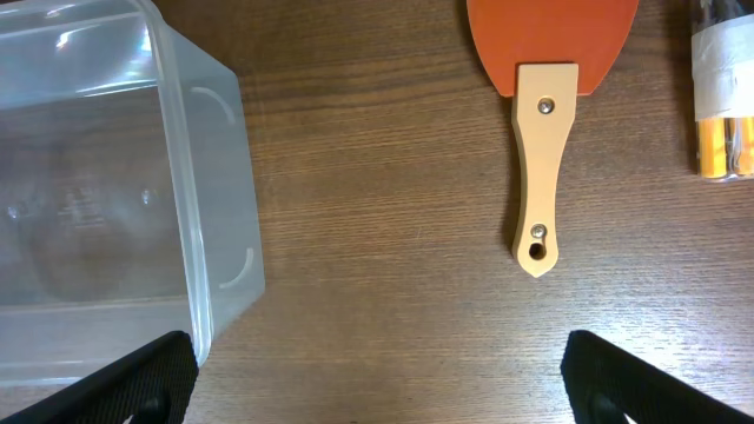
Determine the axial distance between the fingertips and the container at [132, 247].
About 18.3 cm
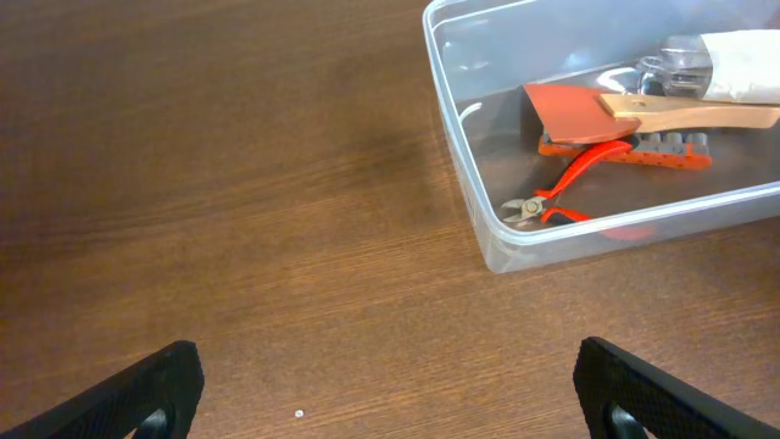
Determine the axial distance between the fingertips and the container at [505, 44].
About 25.9 cm
